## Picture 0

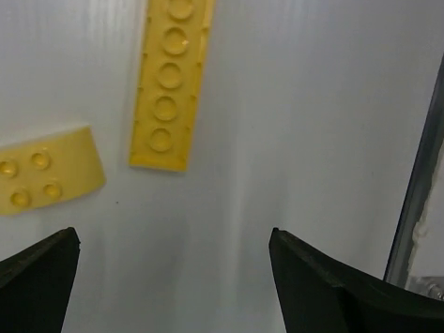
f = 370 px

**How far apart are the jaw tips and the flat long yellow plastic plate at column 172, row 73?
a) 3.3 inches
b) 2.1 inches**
a

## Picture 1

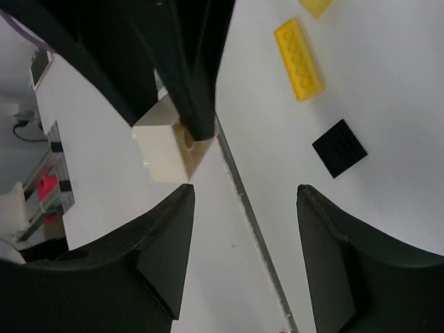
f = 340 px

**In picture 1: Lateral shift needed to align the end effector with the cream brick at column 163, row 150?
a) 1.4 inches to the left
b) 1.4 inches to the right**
a

